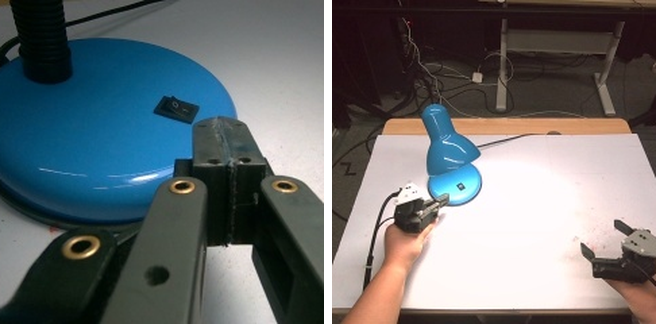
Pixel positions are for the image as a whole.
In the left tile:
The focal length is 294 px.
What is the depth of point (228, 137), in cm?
9.7
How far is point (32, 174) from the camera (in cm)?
12.1
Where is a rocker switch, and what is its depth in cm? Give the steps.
Pixel: (176, 107)
Edges: (158, 103), (196, 115)
Size in pixels = √((196 - 158)² + (115 - 103)²) = 40 px
True size ≈ 2.2 cm
Depth = focal length · true size / size in pixels = 294 · 2.2 / 40 = 16.2 cm
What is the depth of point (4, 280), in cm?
11.2
